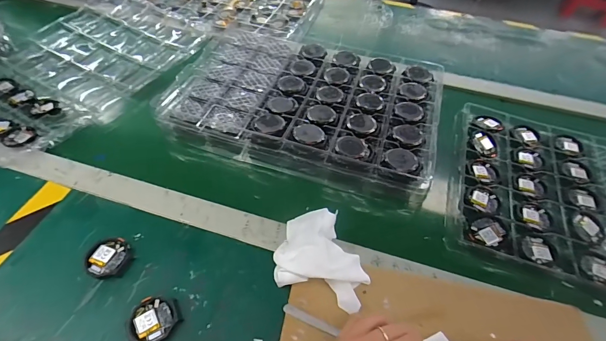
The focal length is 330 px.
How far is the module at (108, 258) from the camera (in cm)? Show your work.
Edge pixels: (85, 258), (133, 258)
Real size ≈ 5.8 cm
Apparent size = 133 - 85 = 48 px
Depth = focal length * real size / apparent size = 330 * 5.8 / 48 = 39.9 cm
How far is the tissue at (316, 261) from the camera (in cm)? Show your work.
Edge pixels: (279, 246), (371, 282)
Real size ≈ 11.3 cm
Apparent size = sqrt((371 - 279)^2 + (282 - 246)^2) = 99 px
Depth = focal length * real size / apparent size = 330 * 11.3 / 99 = 37.7 cm
